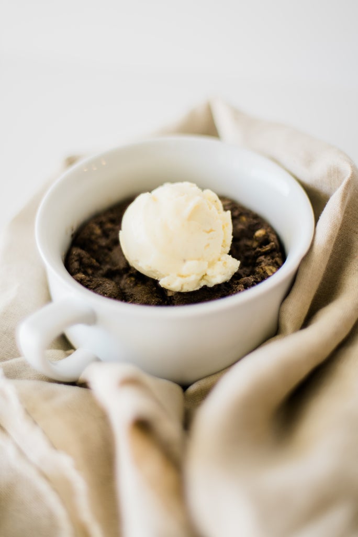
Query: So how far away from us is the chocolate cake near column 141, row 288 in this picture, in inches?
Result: 11.9
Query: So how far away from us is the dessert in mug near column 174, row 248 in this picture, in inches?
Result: 11.7
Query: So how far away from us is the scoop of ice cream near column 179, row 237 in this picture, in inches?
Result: 11.6
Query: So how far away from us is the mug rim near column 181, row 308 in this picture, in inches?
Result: 10.3
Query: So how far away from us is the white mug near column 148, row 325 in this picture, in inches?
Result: 10.4
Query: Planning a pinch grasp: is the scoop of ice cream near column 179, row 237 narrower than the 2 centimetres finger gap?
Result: no
